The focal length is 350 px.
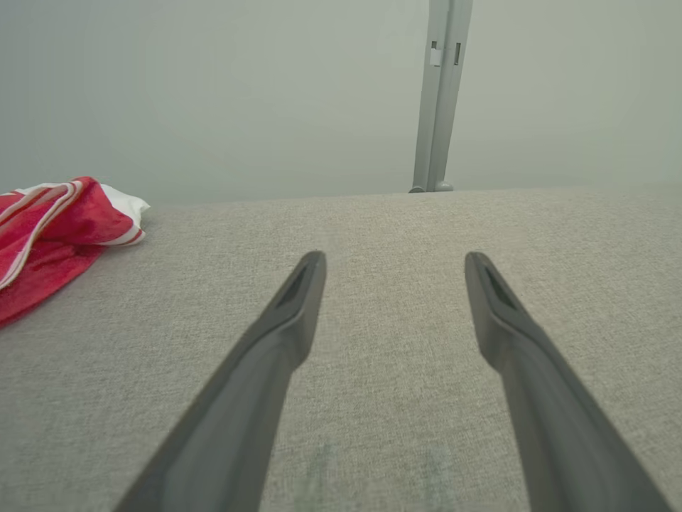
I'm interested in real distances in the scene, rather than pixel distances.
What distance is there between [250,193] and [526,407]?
1.952 feet

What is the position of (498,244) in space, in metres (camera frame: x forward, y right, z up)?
(0.280, 0.133, 0.009)

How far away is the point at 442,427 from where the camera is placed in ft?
0.539

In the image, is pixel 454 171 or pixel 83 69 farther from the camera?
pixel 454 171

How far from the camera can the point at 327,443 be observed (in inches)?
6.45

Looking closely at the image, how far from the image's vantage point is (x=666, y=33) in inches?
20.71

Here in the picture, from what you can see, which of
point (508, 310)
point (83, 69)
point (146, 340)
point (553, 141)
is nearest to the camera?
point (508, 310)

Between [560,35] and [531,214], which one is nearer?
[531,214]

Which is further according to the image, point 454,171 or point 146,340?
point 454,171

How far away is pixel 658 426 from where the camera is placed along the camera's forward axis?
151 millimetres

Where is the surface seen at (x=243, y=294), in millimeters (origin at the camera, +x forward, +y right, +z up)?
(238, -63, -25)

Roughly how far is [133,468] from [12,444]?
58 mm

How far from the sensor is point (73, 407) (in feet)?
0.583

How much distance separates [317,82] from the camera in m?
0.526

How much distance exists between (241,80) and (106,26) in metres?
0.171

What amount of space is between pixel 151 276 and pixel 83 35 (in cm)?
41.7

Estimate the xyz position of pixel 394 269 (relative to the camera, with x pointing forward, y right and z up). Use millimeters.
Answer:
(262, 41, -10)

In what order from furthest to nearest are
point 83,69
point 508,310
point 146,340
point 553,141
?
point 553,141 → point 83,69 → point 146,340 → point 508,310

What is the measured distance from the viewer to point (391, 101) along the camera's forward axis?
552 millimetres

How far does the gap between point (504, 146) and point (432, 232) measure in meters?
0.434

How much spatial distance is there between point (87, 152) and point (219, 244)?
407 millimetres

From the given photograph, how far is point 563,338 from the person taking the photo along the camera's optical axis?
7.71 inches

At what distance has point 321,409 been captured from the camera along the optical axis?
0.176 metres
